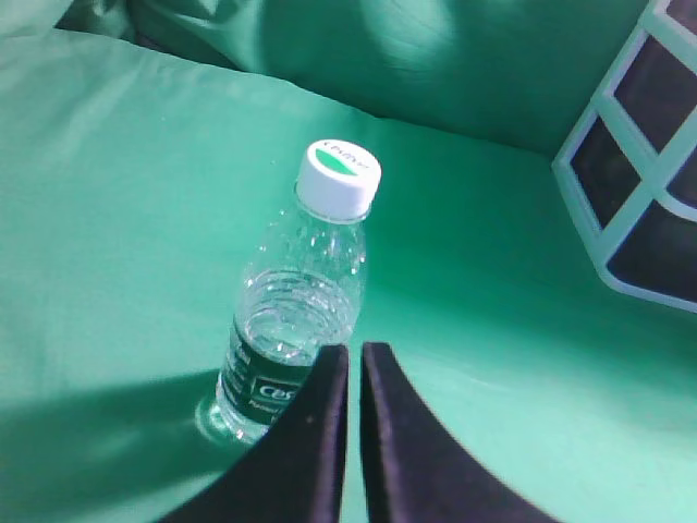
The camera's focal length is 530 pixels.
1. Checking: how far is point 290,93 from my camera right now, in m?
0.632 meters.
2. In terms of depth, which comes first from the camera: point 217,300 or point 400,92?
Point 217,300.
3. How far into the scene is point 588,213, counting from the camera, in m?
0.581 meters.
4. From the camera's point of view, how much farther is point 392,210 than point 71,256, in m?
0.146 meters.
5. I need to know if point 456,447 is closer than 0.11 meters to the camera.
Yes.
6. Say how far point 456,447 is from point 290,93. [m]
0.597 meters.
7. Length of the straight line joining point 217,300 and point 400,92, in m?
0.385 meters.
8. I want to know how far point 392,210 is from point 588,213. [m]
0.227 meters.
